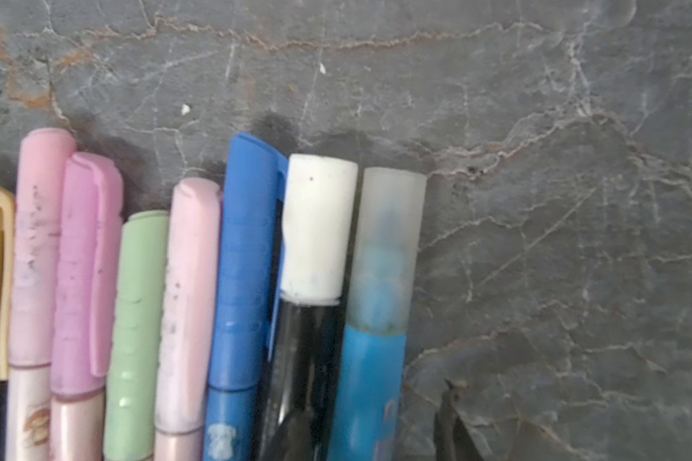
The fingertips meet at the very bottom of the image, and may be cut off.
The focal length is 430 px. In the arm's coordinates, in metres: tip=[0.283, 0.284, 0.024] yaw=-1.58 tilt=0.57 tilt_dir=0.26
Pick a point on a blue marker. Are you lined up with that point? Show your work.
Blue marker: pixel (362, 459)
Going straight down, the gripper lands at: (366, 436)
Error right in the picture ≈ -0.001 m
Error up in the picture ≈ -0.005 m
Picture right, in the arm's axes = (cos(yaw), sin(yaw)) = (cos(-1.58), sin(-1.58)) = (-0.009, -1.000)
Picture up, in the arm's axes = (-sin(yaw), cos(yaw)) = (1.000, -0.009)
Move = error right × picture right + error up × picture up = -0.001 × (-0.009, -1.000) + (-0.005) × (1.000, -0.009) = (-0.005, 0.001) m
Goal = tip + move = (0.283, 0.284) + (-0.005, 0.001) = (0.278, 0.285) m
Length of the move = √((-0.005)² + 0.001²) = 0.005 m
Lined up (within 0.02 m)? 0.005 < 0.02, so yes
